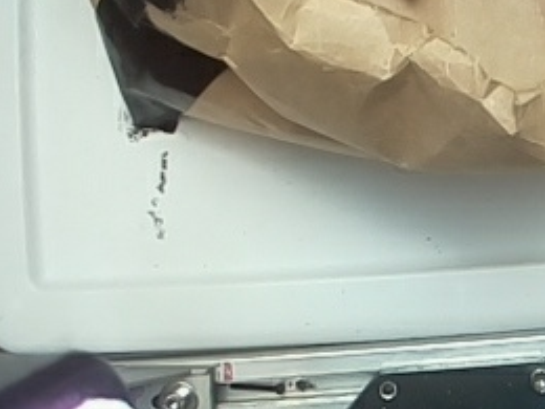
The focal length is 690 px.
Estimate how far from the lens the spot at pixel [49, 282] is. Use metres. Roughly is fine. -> 0.33 metres.
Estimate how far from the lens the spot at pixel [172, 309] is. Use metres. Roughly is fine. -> 0.32 metres.
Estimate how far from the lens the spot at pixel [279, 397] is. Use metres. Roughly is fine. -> 0.32 metres.
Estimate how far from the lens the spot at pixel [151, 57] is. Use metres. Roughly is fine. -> 0.23 metres.
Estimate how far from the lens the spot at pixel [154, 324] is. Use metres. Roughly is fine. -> 0.32 metres.
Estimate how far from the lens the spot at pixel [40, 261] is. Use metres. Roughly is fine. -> 0.33 metres.
